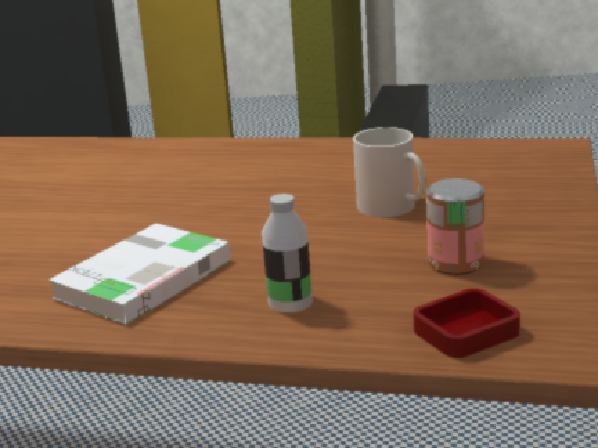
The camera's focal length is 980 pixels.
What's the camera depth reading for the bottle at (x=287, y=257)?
3.9 feet
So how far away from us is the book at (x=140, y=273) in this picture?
4.3 feet
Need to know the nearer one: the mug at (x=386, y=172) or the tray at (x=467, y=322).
The tray
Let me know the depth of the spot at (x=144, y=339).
3.9 feet
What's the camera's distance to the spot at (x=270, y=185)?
5.4 feet
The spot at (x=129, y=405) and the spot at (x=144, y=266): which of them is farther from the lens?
The spot at (x=129, y=405)
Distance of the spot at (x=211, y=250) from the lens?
4.4 feet
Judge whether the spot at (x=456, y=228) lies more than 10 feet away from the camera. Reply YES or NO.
NO
